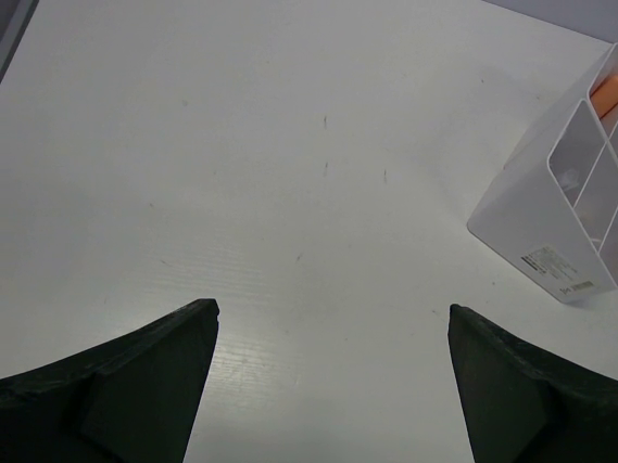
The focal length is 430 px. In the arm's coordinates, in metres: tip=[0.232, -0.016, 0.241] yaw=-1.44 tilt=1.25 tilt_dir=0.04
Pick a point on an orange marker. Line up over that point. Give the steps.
Orange marker: pixel (616, 87)
Spot straight below the gripper: (268, 376)
Offset right in the image ≈ 0.317 m
Offset up in the image ≈ 0.282 m
Image right, in the arm's axes = (cos(yaw), sin(yaw)) = (cos(-1.44), sin(-1.44)) = (0.130, -0.991)
Image up, in the arm's axes = (-sin(yaw), cos(yaw)) = (0.991, 0.130)
Move = offset right * image right + offset up * image up = 0.317 * (0.130, -0.991) + 0.282 * (0.991, 0.130) = (0.321, -0.277) m
New position = tip + move = (0.232, -0.016) + (0.321, -0.277) = (0.553, -0.293) m
Length of the move = sqrt(0.321^2 + (-0.277)^2) = 0.424 m
Lined up to begin with (within 0.02 m)? 0.424 >= 0.02, so no
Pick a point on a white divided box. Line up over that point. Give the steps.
White divided box: pixel (566, 208)
Spot straight below the gripper: (268, 376)
Offset right in the image ≈ 0.227 m
Offset up in the image ≈ 0.132 m
Image right, in the arm's axes = (cos(yaw), sin(yaw)) = (cos(-1.44), sin(-1.44)) = (0.130, -0.991)
Image up, in the arm's axes = (-sin(yaw), cos(yaw)) = (0.991, 0.130)
Move = offset right * image right + offset up * image up = 0.227 * (0.130, -0.991) + 0.132 * (0.991, 0.130) = (0.160, -0.208) m
New position = tip + move = (0.232, -0.016) + (0.160, -0.208) = (0.392, -0.224) m
Length of the move = sqrt(0.160^2 + (-0.208)^2) = 0.262 m
Lined up to begin with (within 0.02 m)? 0.262 >= 0.02, so no
